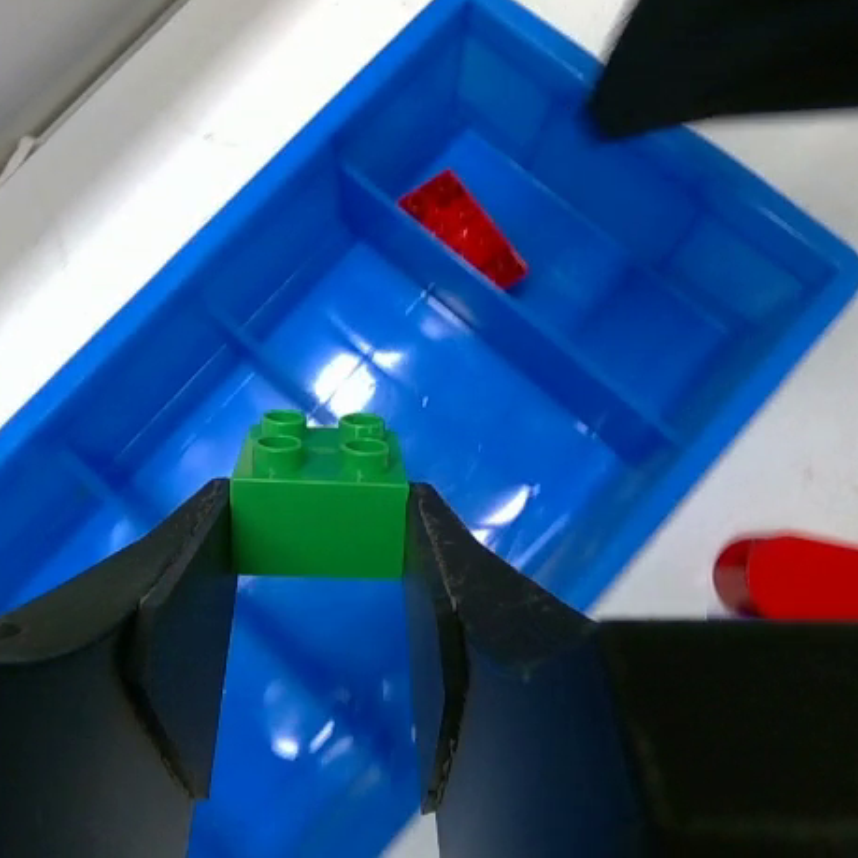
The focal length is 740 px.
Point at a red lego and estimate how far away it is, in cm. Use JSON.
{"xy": [442, 202], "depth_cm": 34.6}
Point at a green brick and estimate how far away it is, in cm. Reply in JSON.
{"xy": [320, 494], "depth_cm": 13.1}
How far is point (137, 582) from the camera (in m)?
0.092
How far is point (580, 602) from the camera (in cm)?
24.6
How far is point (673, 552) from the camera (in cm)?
33.1
